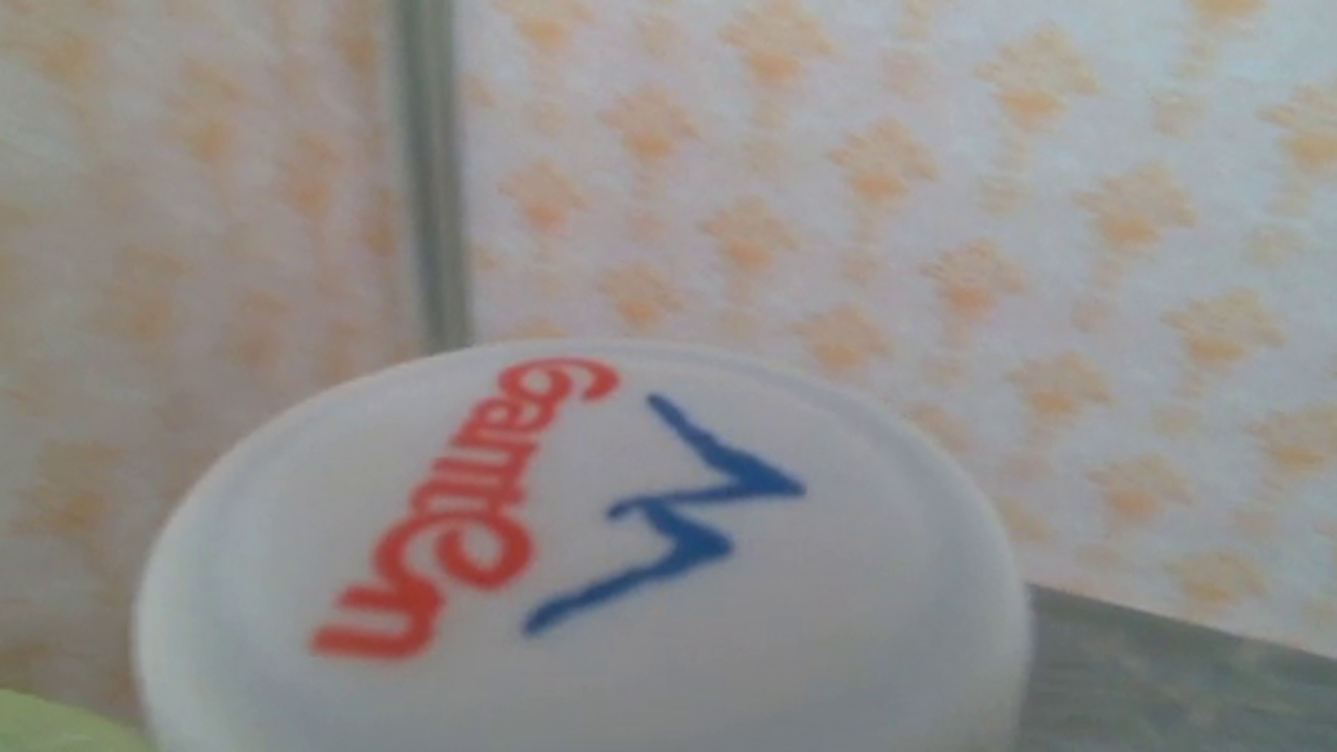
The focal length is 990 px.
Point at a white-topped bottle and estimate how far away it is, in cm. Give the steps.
Position in the image: (583, 675)
Endpoints: (146, 699), (1018, 699)
Size in pixels = 1018 - 146 = 872 px
Actual size ≈ 4.9 cm
Depth = focal length × actual size / size in pixels = 990 × 4.9 / 872 = 5.6 cm
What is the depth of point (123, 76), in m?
0.417
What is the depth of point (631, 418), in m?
0.074
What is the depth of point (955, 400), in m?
0.659
